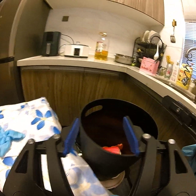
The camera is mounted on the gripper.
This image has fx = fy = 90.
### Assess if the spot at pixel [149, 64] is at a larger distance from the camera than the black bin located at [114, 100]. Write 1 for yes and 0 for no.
1

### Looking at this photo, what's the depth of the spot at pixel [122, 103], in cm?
~33.3 centimeters

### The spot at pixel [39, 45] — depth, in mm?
~853 millimeters

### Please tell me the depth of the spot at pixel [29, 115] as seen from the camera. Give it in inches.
~11.1 inches

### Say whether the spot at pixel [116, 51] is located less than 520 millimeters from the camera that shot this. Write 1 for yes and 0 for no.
0

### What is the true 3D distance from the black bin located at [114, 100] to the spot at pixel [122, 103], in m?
~0.031 meters

